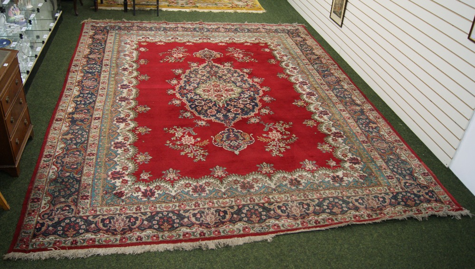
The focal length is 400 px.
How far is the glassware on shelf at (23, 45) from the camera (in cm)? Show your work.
Edge pixels: (23, 33), (27, 56)
Actual size ≈ 25.5 cm
Apparent size = √((27 - 23)² + (56 - 33)²) = 23 px
Distance from the camera = focal length · actual size / apparent size = 400 · 25.5 / 23 = 443.5 cm
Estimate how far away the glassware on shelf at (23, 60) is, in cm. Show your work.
Edge pixels: (21, 50), (25, 73)
Actual size ≈ 24.4 cm
Apparent size = √((25 - 21)² + (73 - 50)²) = 23 px
Distance from the camera = focal length · actual size / apparent size = 400 · 24.4 / 23 = 424.3 cm
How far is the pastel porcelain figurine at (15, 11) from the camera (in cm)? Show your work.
Edge pixels: (14, 3), (14, 17)
Actual size ≈ 15.8 cm
Apparent size = 17 - 3 = 14 px
Distance from the camera = focal length · actual size / apparent size = 400 · 15.8 / 14 = 451.4 cm
